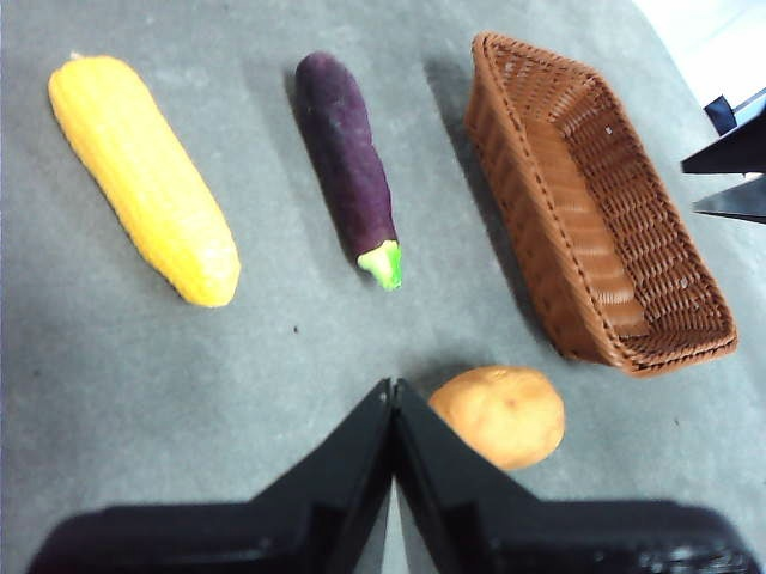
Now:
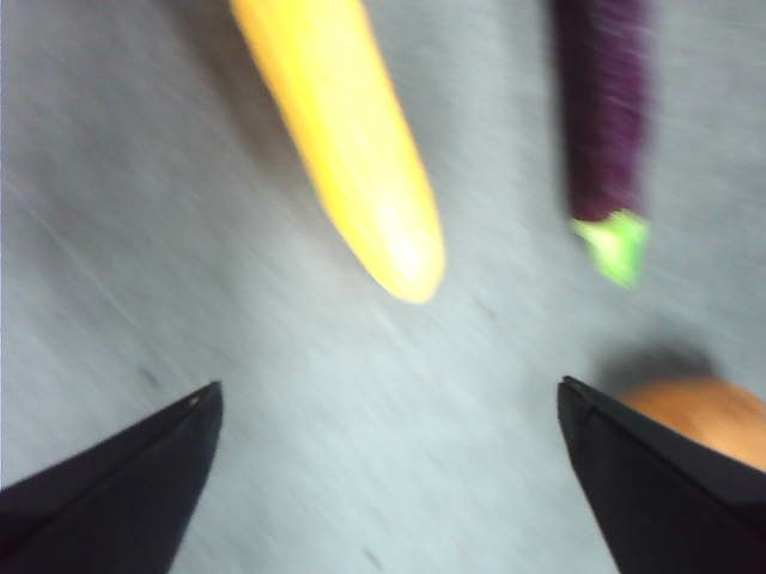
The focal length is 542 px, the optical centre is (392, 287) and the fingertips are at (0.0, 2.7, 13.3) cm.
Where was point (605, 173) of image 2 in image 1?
[366, 218]
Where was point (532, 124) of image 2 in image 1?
[308, 201]
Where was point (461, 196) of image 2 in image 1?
[263, 249]
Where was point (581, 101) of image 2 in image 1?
[336, 176]
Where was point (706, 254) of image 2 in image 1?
[460, 288]
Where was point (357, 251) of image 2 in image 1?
[165, 266]
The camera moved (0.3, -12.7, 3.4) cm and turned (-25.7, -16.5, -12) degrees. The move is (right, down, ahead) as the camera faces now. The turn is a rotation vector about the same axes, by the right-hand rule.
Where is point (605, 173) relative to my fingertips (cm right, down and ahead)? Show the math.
Match in image 1: (366, 218)
Lens distortion: small
With the camera's turn undone = (366, 218) rotated by (25.7, 16.5, 12) degrees = (585, -59)
Disparity in y = -59 - 173 = -232 px
Pixels from centre = -59 - 287 = -346 px
Depth = (focal length * move down - pixels from centre * move ahead) / disparity = (542 * (-12.7) - (-346) * 3.4) / (-232) = (-6883.4 - (-1176.4)) / (-232) = -5707 / (-232) = 24.6 cm
Right of the camera = (x - centre x) * depth / focal length = (605 - 392) * 24.6 / 542 = 9.7 cm
Down from the camera = (y - centre y) * depth / focal length = (173 - 287) * 24.6 / 542 = -5.2 cm
From the fingertips = (right, down, depth) - fingertips = (9.7, -5.2, 24.6) - (0.0, 2.7, 13.3) = (9.7, -7.9, 11.3) cm
Between the fingers? no
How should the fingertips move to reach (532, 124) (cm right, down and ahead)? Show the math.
Match in image 1: (308, 201)
Lens distortion: small
With the camera's turn undone = (308, 201) rotated by (25.7, 16.5, 12) degrees = (520, -91)
Disparity in y = -91 - 124 = -215 px
Pixels from centre = -91 - 287 = -378 px
Depth = (focal length * move down - pixels from centre * move ahead) / disparity = (542 * (-12.7) - (-378) * 3.4) / (-215) = (-6883.4 - (-1285.2)) / (-215) = -5598.2 / (-215) = 26.0 cm
Right of the camera = (x - centre x) * depth / focal length = (532 - 392) * 26.0 / 542 = 6.7 cm
Down from the camera = (y - centre y) * depth / focal length = (124 - 287) * 26.0 / 542 = -7.8 cm
From the fingertips = (right, down, depth) - fingertips = (6.7, -7.8, 26.0) - (0.0, 2.7, 13.3) = (6.7, -10.5, 12.7) cm
Between the fingers? no
